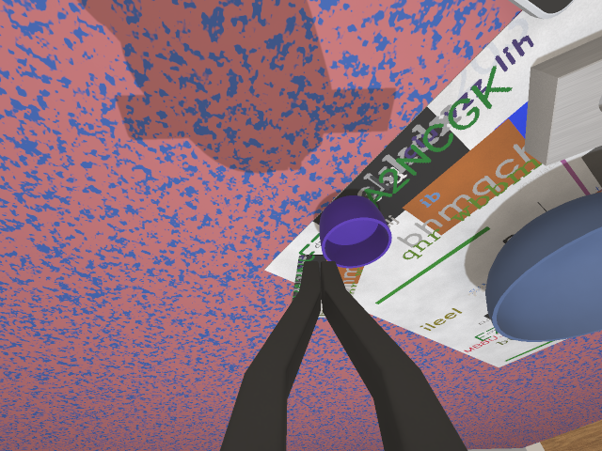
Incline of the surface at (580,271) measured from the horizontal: 36°
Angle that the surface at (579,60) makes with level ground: 90°
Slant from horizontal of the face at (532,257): 81°
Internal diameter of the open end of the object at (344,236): 40 mm
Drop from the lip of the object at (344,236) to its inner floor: 19 mm
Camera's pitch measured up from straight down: 41°
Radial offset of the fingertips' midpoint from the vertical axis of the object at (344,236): 48 mm
